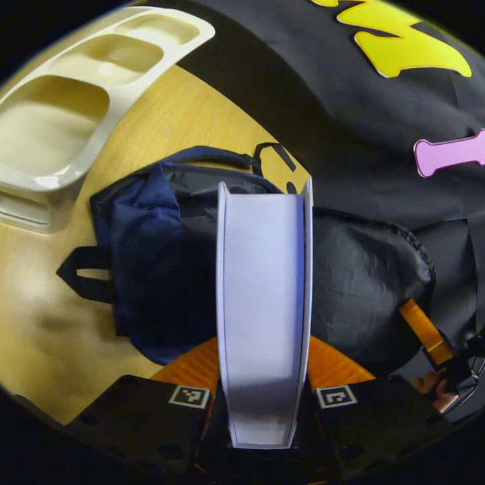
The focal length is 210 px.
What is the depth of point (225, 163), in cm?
32.1
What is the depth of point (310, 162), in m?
0.575
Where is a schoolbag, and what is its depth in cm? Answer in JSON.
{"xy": [155, 269], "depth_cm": 20.4}
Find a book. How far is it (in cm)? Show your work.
Location: (263, 303)
Endpoints: (216, 313), (311, 314)
Apparent size = √((311 - 216)² + (314 - 313)²) = 95 px
True size ≈ 4.4 cm
Depth = focal length × true size / apparent size = 210 × 4.4 / 95 = 9.7 cm
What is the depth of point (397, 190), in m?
0.594
